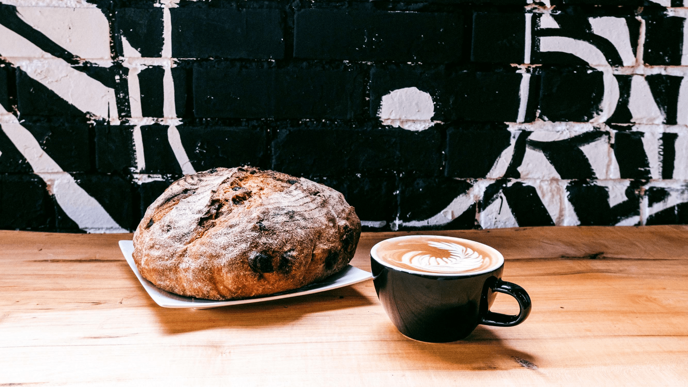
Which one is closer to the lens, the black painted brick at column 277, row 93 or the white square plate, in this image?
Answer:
The white square plate.
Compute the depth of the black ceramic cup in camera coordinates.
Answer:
About 36.8 centimeters.
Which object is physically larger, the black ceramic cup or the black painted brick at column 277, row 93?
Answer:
The black painted brick.
